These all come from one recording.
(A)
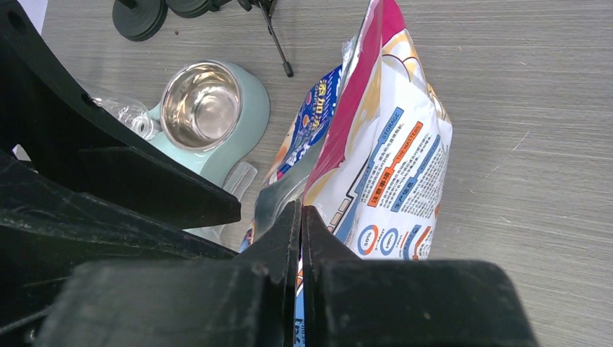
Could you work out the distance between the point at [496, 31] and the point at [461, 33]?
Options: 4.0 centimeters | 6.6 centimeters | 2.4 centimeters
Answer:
4.0 centimeters
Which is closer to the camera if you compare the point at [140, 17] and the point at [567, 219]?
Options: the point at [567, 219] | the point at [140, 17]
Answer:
the point at [567, 219]
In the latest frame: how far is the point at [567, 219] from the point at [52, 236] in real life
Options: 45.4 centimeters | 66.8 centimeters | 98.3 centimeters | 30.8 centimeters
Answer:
45.4 centimeters
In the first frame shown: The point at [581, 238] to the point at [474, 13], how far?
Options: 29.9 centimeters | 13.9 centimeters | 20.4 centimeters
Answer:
29.9 centimeters
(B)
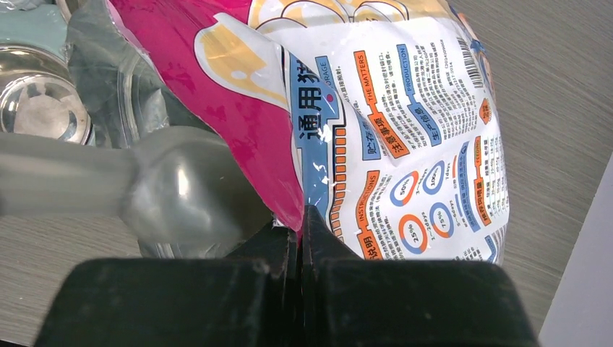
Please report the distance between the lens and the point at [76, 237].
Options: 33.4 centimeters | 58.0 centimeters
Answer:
33.4 centimeters
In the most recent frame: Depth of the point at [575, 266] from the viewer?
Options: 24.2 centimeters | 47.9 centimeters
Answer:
47.9 centimeters
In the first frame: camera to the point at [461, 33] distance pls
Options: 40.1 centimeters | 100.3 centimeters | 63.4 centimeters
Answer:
40.1 centimeters
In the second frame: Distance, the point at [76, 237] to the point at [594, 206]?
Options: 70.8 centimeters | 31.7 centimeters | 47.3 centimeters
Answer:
70.8 centimeters
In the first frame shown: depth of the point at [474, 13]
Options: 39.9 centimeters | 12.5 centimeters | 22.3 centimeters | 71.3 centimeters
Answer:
39.9 centimeters
